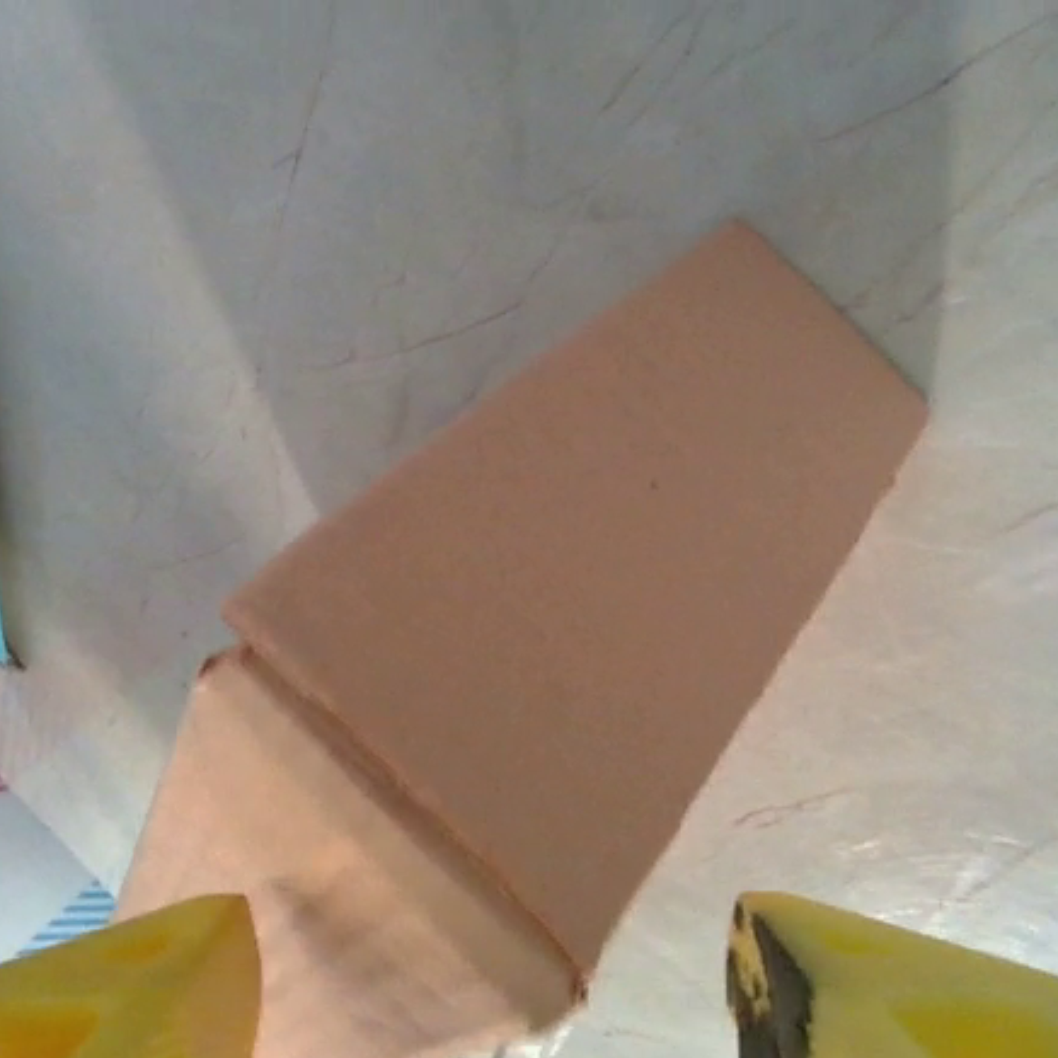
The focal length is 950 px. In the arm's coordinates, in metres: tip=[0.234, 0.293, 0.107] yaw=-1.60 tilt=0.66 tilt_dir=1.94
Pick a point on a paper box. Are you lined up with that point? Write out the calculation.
Paper box: pixel (560, 630)
Going straight down, the gripper lands at: (490, 943)
Offset right in the image ≈ -0.004 m
Offset up in the image ≈ 0.026 m
Image right, in the arm's axes = (cos(yaw), sin(yaw)) = (cos(-1.60), sin(-1.60)) = (-0.029, -1.000)
Image up, in the arm's axes = (-sin(yaw), cos(yaw)) = (1.000, -0.029)
Move = offset right * image right + offset up * image up = -0.004 * (-0.029, -1.000) + 0.026 * (1.000, -0.029) = (0.026, 0.003) m
Goal = tip + move = (0.234, 0.293) + (0.026, 0.003) = (0.260, 0.296) m
Distance to move = sqrt(0.026^2 + 0.003^2) = 0.026 m
Lined up (within 0.02 m)? 0.026 >= 0.02, so no
